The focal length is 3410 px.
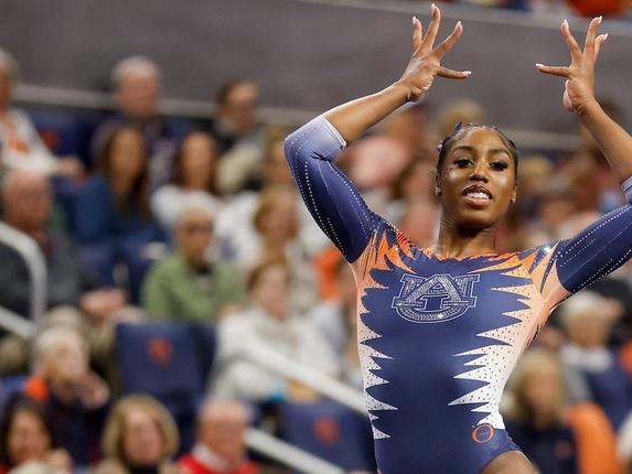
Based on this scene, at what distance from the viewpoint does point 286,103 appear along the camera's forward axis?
21.8 metres

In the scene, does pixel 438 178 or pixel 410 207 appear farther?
pixel 410 207

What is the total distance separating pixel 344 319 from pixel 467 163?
28.4ft

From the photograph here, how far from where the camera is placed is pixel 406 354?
26.1 feet

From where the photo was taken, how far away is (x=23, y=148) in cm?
1834

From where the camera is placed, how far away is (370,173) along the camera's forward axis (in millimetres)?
19483

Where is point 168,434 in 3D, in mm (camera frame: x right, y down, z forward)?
(-634, 849, 14636)

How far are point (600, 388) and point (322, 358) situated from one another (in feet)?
5.11

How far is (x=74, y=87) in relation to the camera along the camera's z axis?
67.3 feet

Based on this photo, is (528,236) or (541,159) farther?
(541,159)

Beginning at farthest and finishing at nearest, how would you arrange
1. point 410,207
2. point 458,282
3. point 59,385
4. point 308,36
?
point 308,36 > point 410,207 > point 59,385 > point 458,282

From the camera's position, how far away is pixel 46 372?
585 inches

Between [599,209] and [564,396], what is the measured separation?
3336mm

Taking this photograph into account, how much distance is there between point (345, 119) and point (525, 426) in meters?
7.73

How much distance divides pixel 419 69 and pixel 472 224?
0.43m

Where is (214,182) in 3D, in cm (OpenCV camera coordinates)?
(-56, -30, 1883)

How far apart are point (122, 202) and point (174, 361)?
2.38m

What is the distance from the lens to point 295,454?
15.5m

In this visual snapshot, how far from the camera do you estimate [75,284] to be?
16444 millimetres

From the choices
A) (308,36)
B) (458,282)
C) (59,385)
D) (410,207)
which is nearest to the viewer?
(458,282)

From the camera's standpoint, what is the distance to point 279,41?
21689 millimetres

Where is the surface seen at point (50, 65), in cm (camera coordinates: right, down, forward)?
(-160, -103, 2049)

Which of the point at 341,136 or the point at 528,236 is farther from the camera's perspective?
the point at 528,236
